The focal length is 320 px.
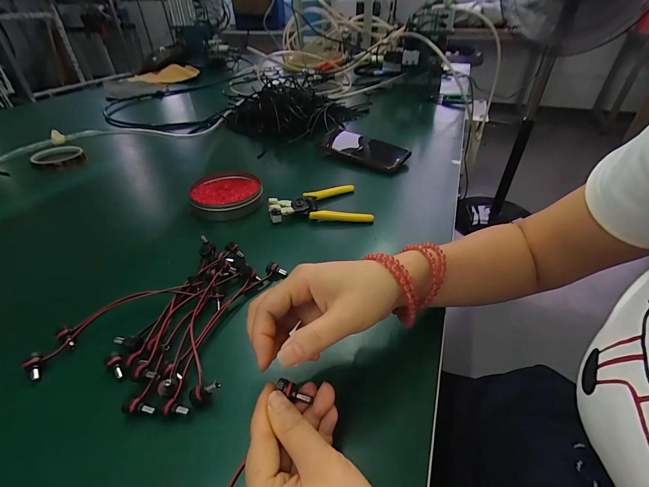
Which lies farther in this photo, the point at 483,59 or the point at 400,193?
the point at 483,59

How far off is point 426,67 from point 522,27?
1454mm

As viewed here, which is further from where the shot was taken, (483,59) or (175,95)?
(483,59)

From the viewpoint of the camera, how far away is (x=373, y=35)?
1477 mm

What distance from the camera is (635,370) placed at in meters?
0.166

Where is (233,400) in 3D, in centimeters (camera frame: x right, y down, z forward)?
(-7.0, 12.0, 24.7)

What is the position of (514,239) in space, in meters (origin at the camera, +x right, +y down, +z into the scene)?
(0.177, -0.004, 0.301)

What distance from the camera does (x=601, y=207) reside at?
0.234m

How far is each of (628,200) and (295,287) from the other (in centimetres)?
23.2

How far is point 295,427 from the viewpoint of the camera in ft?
0.570

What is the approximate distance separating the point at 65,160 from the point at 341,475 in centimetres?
72.6

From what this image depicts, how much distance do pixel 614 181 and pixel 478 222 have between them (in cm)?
186.6

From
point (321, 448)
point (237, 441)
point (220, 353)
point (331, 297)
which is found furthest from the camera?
point (220, 353)

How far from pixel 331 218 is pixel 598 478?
342mm

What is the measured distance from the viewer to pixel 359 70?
120.4cm

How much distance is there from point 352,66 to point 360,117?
15.74 inches

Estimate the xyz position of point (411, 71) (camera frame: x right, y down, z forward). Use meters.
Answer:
(0.276, -0.544, 1.017)

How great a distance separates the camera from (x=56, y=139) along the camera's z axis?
1.423 ft

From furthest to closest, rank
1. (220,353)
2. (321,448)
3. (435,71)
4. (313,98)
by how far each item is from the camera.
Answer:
(435,71)
(313,98)
(220,353)
(321,448)

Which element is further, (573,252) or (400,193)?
(400,193)

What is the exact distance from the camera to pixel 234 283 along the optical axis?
343 millimetres

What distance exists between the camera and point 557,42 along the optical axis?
1177 mm

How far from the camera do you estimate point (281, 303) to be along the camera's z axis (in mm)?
206
